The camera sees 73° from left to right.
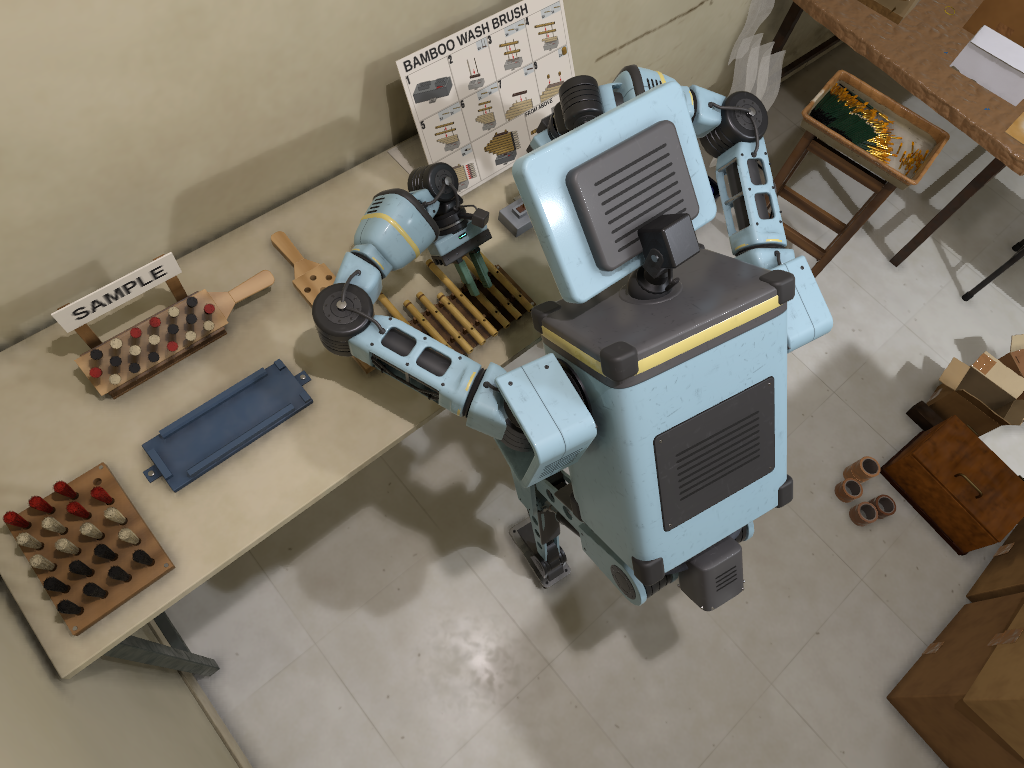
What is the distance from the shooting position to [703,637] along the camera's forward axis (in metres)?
1.95

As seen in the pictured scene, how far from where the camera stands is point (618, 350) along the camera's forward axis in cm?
97.0

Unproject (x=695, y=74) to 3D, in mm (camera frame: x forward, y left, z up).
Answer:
(2357, -622, 1049)

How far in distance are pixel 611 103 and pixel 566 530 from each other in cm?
123.8

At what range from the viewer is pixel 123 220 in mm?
1209

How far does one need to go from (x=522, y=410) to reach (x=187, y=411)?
61.8 centimetres

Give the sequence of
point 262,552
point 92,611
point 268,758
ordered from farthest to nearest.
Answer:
point 262,552
point 268,758
point 92,611

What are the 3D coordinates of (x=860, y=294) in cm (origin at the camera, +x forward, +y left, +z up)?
(254.2, -127.4, 32.7)

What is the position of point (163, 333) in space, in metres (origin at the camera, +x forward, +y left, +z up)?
(1.221, 0.612, 0.089)

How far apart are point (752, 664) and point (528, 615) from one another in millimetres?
638

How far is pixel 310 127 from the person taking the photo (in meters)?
1.34

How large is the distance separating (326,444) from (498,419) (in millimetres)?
351

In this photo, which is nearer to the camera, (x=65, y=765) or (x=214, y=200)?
(x=65, y=765)

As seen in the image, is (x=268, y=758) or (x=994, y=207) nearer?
(x=268, y=758)

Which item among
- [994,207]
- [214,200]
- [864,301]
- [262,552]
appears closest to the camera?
[214,200]

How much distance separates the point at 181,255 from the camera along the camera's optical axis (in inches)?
53.73

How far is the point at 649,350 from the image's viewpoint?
97.7 centimetres

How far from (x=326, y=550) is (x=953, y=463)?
186.0 cm

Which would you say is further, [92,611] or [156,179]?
[156,179]

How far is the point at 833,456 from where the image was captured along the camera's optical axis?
224.1 centimetres

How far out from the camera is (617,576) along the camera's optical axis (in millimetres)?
1362

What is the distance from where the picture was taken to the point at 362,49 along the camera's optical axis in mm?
1286

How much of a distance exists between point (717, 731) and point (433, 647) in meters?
0.79
